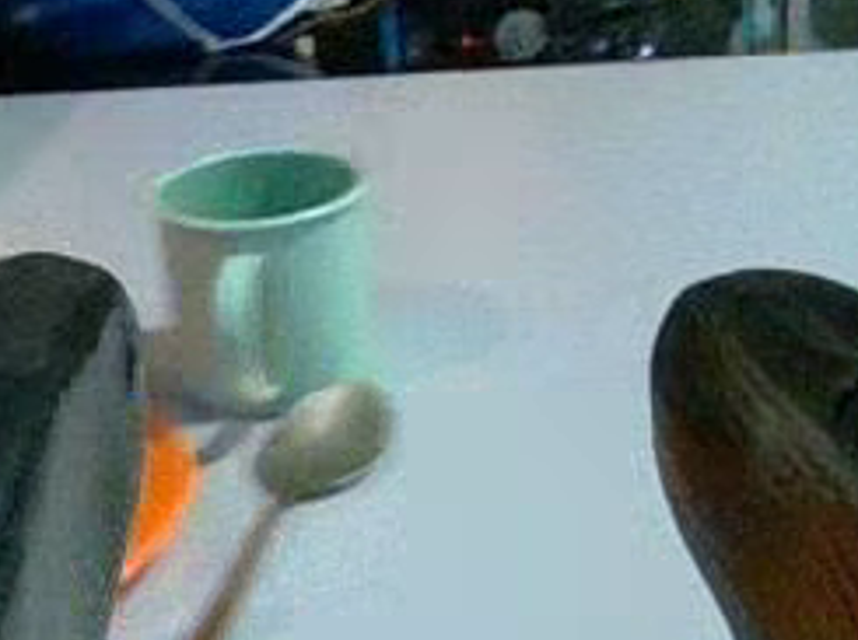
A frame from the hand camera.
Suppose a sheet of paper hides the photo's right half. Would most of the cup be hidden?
No

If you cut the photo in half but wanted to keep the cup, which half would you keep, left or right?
Left

